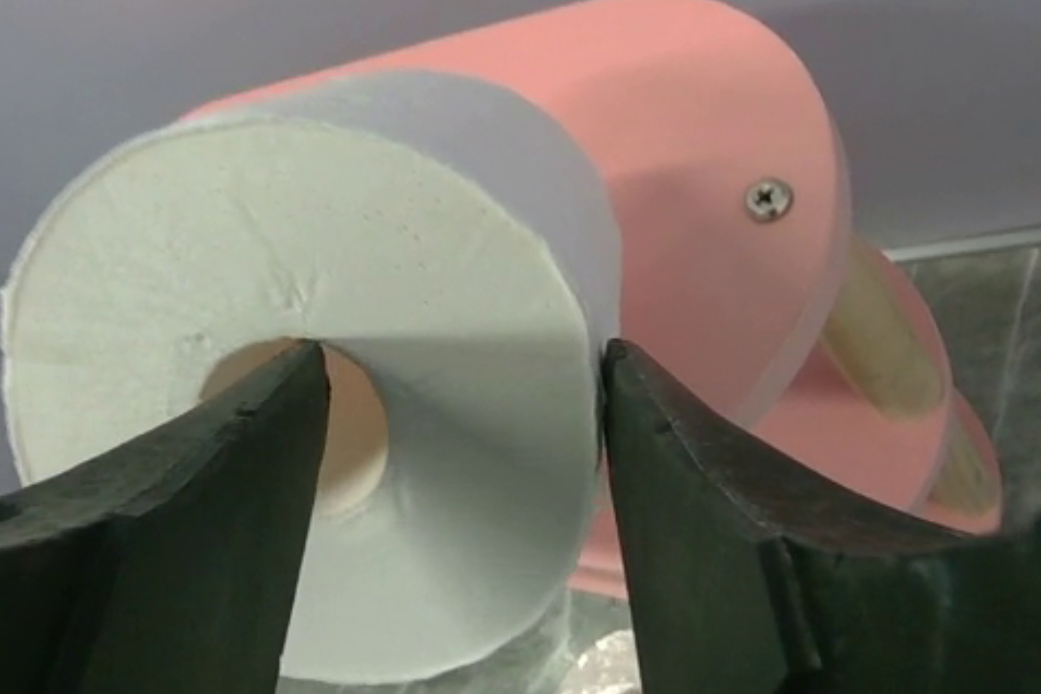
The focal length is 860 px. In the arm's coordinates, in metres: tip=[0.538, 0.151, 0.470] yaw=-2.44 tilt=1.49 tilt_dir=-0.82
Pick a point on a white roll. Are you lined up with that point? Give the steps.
White roll: pixel (411, 221)
Spot straight below the gripper: (462, 362)
Error right in the image ≈ 0.014 m (measured in the arm's xy plane; from this camera angle, the point appears left of the landing spot)
Error up in the image ≈ 0.004 m
Image right, in the arm's axes = (cos(yaw), sin(yaw)) = (cos(-2.44), sin(-2.44)) = (-0.764, -0.645)
Image up, in the arm's axes = (-sin(yaw), cos(yaw)) = (0.645, -0.764)
Move = error right * image right + error up * image up = 0.014 * (-0.764, -0.645) + 0.004 * (0.645, -0.764) = (-0.008, -0.012) m
Target = tip + move = (0.538, 0.151) + (-0.008, -0.012) = (0.530, 0.139) m
Distance to move = sqrt((-0.008)^2 + (-0.012)^2) = 0.014 m
Lined up (within 0.02 m)? 0.014 < 0.02, so yes
